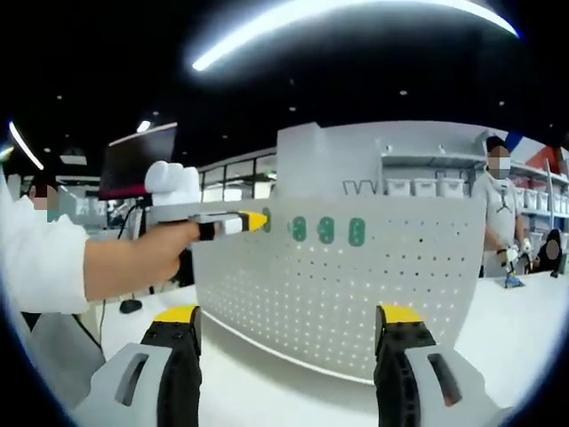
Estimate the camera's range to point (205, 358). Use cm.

33.0

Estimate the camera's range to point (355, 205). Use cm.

28.1

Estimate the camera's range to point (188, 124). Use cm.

281.0

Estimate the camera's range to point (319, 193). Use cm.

275.0

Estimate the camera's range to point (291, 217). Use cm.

34.5

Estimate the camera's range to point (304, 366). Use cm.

33.3

